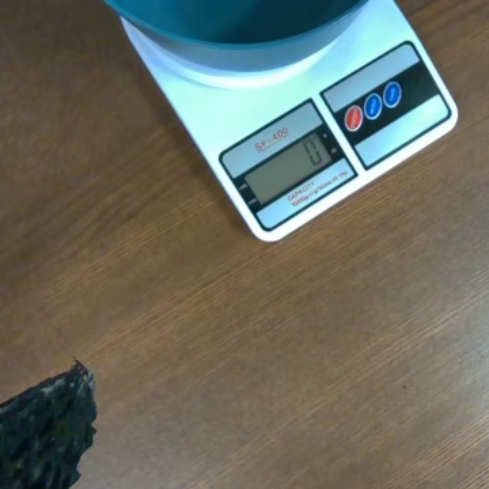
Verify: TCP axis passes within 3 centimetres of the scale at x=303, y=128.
Yep.
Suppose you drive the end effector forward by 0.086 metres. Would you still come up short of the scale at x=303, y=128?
Yep.
